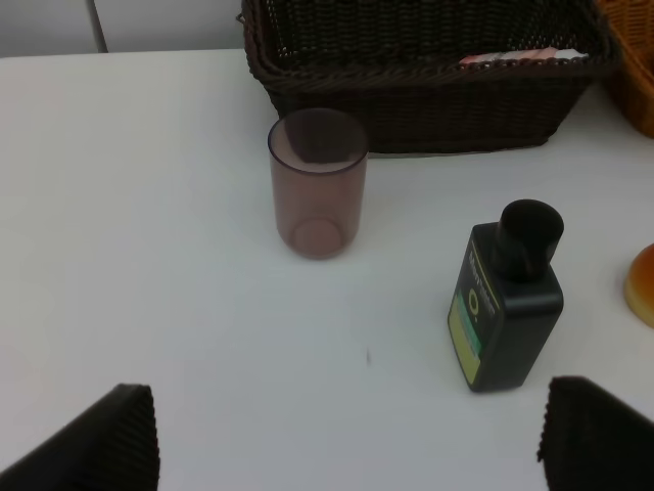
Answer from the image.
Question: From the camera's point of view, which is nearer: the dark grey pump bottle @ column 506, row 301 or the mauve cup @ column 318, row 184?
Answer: the dark grey pump bottle

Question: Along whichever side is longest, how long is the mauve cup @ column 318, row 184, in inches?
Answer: around 4.3 in

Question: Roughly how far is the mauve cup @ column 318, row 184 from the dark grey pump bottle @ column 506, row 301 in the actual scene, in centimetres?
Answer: around 14.3 cm

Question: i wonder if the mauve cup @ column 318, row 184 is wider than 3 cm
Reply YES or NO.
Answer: YES

